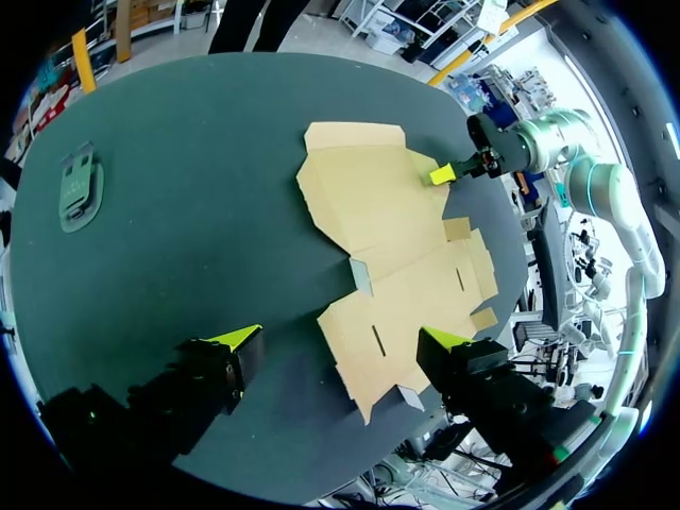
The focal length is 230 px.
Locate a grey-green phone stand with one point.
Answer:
(80, 185)

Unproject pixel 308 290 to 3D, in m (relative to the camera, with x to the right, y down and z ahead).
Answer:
(-0.034, 0.042, 0.225)

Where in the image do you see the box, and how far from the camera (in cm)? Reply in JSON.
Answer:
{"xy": [392, 243], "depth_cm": 28.6}

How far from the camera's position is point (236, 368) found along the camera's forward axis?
7.2 centimetres

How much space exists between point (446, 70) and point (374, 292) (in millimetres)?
1026

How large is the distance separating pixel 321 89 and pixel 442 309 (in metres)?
0.398

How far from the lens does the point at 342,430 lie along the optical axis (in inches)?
7.93

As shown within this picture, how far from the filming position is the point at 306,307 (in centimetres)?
22.0

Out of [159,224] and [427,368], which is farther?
[159,224]

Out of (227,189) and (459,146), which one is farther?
(459,146)

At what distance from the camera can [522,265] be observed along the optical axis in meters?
0.528

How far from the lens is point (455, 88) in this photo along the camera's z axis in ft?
8.347

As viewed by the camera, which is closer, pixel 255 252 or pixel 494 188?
pixel 255 252

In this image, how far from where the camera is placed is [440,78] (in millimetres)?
709

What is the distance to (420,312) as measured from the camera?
285mm

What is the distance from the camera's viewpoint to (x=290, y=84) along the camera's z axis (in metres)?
0.274

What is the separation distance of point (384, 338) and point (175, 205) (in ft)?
0.901

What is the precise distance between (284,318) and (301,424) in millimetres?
124

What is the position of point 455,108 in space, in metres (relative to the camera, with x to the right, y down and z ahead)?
(0.363, -0.450, 0.548)
